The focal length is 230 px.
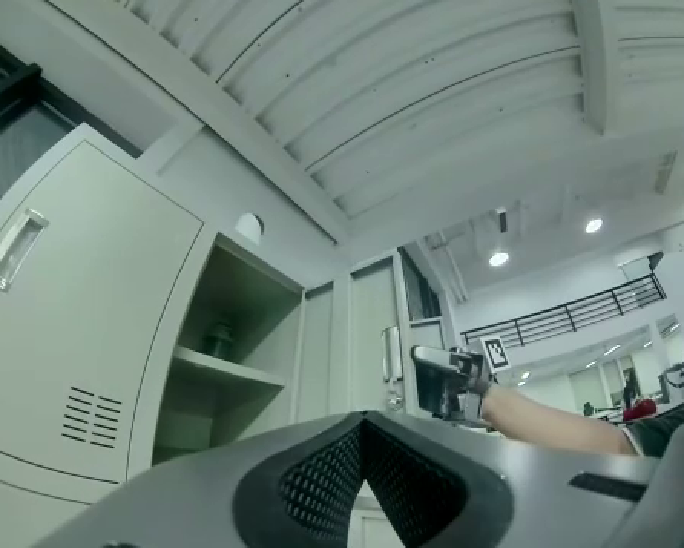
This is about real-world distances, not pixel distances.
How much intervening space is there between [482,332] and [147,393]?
24.048ft

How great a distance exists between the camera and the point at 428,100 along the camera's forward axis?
107.7cm

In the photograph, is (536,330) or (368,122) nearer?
(368,122)

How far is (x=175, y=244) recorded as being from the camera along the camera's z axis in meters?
0.34

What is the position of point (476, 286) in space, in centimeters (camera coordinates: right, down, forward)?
(398.0, 30.2, 627.4)

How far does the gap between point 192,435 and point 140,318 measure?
521mm

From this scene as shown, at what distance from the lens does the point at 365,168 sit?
1467 millimetres

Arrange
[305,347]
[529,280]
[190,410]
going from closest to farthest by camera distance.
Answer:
[305,347], [190,410], [529,280]

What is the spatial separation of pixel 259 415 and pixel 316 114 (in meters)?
1.43

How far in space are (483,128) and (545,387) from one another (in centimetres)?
723.7

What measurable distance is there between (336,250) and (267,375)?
4.442 ft

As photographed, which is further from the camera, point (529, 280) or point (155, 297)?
point (529, 280)

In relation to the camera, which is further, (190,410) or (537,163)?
(537,163)

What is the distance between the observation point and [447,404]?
0.32m

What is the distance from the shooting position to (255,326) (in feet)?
2.12

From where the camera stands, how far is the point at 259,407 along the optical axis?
49.9 cm

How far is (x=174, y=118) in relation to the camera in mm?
873

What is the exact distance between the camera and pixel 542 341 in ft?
15.96

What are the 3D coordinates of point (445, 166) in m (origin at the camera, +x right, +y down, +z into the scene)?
(0.661, -0.714, 1.383)

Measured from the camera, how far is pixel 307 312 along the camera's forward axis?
1.806 feet

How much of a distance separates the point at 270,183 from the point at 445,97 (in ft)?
3.64

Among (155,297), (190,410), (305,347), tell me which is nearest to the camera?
(155,297)

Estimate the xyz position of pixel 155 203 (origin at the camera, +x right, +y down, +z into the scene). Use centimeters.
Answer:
(-31.1, -12.5, 33.2)
